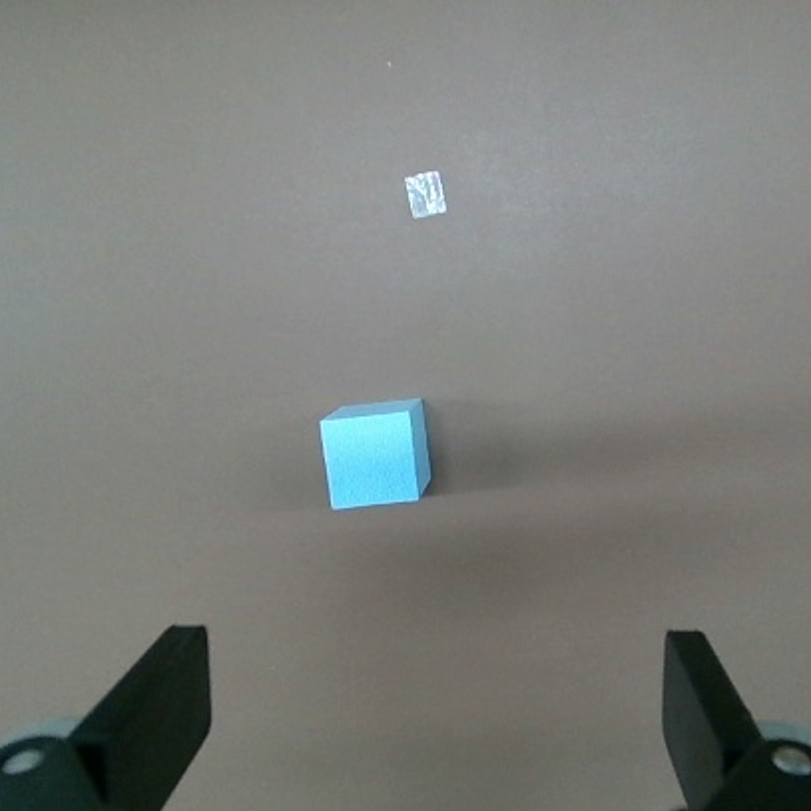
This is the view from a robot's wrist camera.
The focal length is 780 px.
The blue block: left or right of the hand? left
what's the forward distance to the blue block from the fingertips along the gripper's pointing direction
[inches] 13.0 inches
